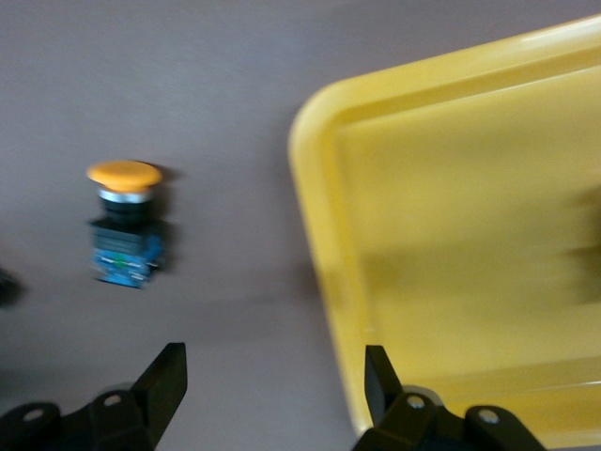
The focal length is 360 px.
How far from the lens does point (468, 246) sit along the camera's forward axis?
238 mm

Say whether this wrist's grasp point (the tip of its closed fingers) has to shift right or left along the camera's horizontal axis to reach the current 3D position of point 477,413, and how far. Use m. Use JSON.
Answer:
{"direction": "right", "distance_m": 0.060}

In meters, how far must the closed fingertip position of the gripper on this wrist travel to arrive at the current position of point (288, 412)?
0.162

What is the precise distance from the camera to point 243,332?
27.6cm

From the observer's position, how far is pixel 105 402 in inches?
4.23

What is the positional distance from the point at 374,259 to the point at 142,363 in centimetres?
20.6

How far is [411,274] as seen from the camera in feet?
0.811

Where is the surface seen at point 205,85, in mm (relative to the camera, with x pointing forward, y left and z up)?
(222, 60, 86)

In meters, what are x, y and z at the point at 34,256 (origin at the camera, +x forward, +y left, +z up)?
(0.272, 0.203, -0.022)

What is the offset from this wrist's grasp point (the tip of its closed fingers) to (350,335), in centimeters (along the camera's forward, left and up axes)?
(6.8, -4.1, -1.0)

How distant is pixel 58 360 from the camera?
30.3cm

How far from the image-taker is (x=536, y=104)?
0.208 m

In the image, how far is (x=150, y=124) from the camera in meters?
0.233

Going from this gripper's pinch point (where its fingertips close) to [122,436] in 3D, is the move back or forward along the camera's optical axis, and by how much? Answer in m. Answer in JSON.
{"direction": "back", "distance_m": 0.074}

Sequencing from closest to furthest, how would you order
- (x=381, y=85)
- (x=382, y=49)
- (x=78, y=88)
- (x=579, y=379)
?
(x=381, y=85) < (x=382, y=49) < (x=78, y=88) < (x=579, y=379)

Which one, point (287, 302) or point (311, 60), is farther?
point (287, 302)

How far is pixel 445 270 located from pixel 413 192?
59mm

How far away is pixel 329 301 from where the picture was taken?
0.224 m

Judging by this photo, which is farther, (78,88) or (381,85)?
(78,88)

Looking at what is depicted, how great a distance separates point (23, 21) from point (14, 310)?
21.4 cm

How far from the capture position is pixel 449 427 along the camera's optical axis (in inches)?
4.10

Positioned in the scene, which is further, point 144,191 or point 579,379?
point 579,379

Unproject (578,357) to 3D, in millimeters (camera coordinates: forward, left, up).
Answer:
(256, -197, -93)

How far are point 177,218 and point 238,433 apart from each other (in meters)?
0.195

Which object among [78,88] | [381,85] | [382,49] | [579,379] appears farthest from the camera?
[579,379]

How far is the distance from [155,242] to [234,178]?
0.228 ft

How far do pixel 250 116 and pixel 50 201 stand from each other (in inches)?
6.25
